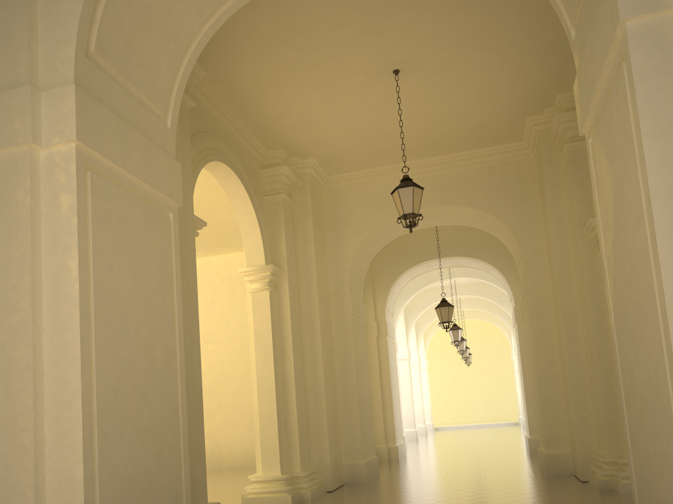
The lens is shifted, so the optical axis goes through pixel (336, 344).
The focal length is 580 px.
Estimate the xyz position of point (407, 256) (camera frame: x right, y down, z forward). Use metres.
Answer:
(2.06, -2.54, 16.67)

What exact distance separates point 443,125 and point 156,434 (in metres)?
8.31

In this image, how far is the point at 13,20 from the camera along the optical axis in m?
4.22

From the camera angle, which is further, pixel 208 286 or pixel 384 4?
pixel 208 286

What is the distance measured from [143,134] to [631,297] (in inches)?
161

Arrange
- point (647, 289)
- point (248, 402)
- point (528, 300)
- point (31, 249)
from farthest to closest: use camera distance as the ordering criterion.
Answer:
point (248, 402)
point (528, 300)
point (31, 249)
point (647, 289)

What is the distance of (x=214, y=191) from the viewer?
1309 cm

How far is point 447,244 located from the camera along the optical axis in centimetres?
1641

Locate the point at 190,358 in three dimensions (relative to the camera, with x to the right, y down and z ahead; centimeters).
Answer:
(-175, 18, 693)

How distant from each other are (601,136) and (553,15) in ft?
15.9

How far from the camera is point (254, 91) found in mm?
9017

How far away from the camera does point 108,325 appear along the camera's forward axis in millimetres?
4242

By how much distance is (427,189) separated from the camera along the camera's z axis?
1211cm

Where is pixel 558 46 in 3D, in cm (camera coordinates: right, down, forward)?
(327, -437, 846)

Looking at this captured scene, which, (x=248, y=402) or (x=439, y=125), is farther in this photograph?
(x=248, y=402)

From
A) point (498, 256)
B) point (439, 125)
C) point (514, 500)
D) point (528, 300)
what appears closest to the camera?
point (514, 500)

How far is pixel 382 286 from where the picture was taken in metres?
16.8

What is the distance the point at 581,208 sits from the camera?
959cm

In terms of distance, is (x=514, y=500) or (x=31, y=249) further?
(x=514, y=500)

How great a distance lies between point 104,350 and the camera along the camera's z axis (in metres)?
4.18

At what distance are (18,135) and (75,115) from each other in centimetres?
42

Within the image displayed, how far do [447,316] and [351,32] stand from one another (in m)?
8.02

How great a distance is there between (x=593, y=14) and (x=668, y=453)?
2.83m
